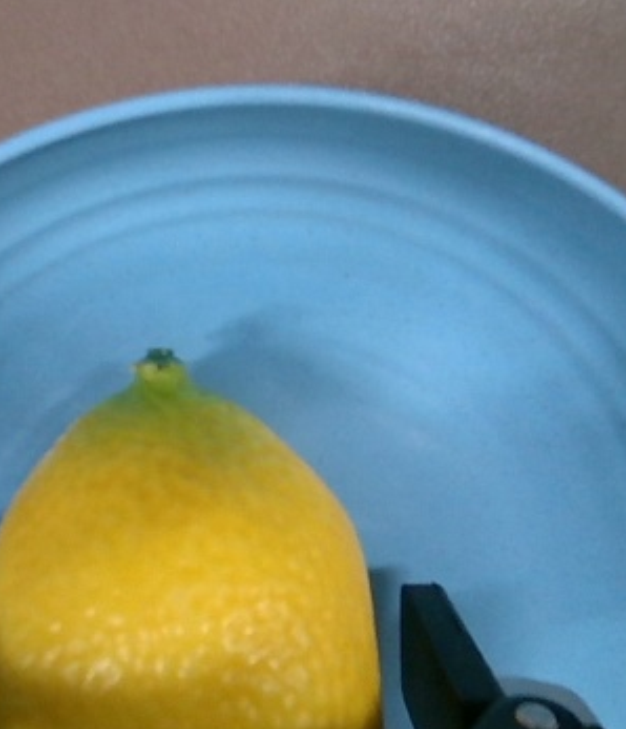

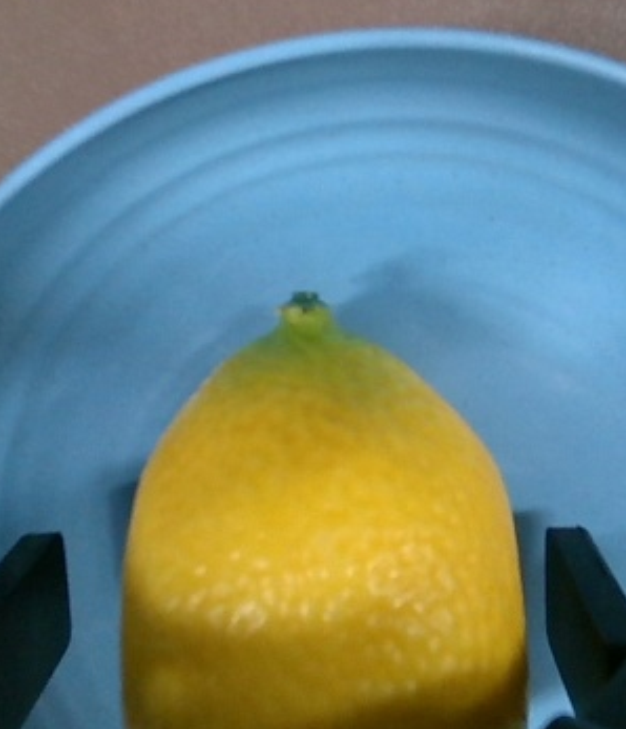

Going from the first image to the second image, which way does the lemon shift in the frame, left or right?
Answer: right
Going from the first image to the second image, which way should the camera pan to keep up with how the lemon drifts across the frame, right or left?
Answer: right
